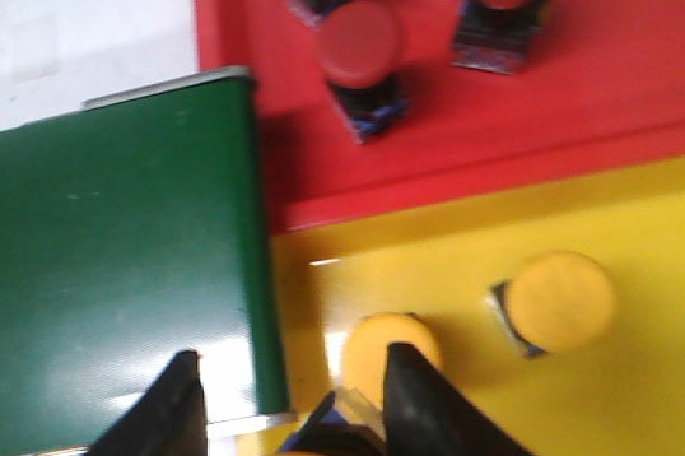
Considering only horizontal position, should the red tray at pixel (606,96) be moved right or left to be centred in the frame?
Left.
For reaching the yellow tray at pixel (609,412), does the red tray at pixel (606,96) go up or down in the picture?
Down.
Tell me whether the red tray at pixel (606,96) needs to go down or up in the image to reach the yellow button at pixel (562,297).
Down.
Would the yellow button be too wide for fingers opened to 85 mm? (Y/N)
N.
